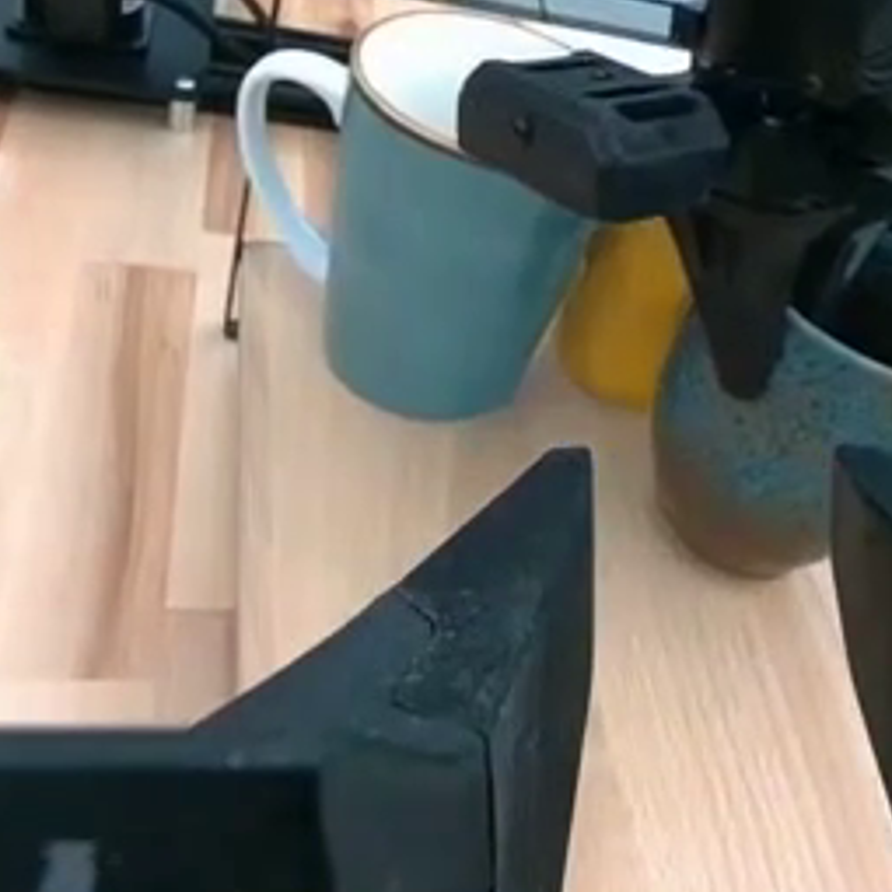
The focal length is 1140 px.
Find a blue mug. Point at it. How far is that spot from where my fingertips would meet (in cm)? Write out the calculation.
Where the fingertips would meet: at (726, 486), depth ≈ 10.9 cm
Blue mug: at (442, 267), depth ≈ 36.1 cm
Forward = object depth - fingertip depth = 36.1 - 10.9 = 25.2 cm
Right of the fingertips ≈ -6.6 cm
Down from the fingertips ≈ -2.6 cm
Distance = √(forward² + right² + down²) = √(25.2² + (-6.6)² + (-2.6)²) = 26.2 cm
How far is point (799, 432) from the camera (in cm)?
32.5
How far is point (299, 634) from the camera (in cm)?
32.8
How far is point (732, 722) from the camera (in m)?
0.35
